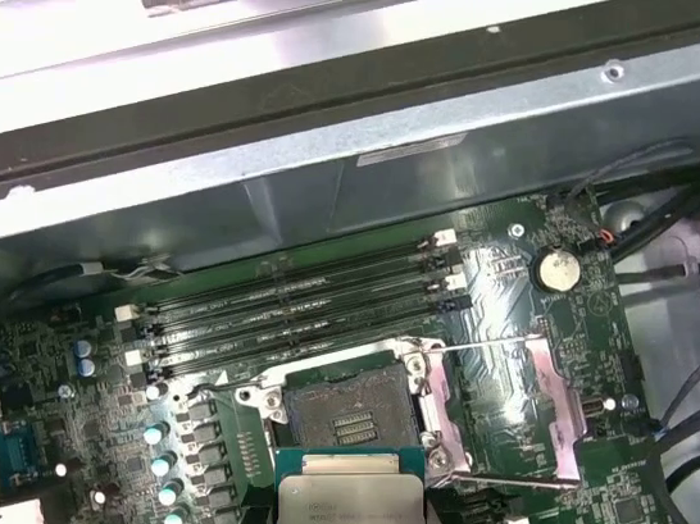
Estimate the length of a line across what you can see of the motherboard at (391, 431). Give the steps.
Real size ≈ 28.4 cm
Edges: (70, 496), (641, 381)
Size in the image = √((641 - 70)² + (496 - 381)²) = 582 px
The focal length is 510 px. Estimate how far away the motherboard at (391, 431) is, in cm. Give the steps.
Depth = focal length × real size / size in the image = 510 × 28.4 / 582 = 24.9 cm
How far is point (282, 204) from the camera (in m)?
0.17
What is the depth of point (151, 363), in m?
0.24
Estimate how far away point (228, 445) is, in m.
0.24
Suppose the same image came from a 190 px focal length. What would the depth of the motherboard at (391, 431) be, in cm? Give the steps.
Depth = focal length × real size / size in the image = 190 × 28.4 / 582 = 9.3 cm
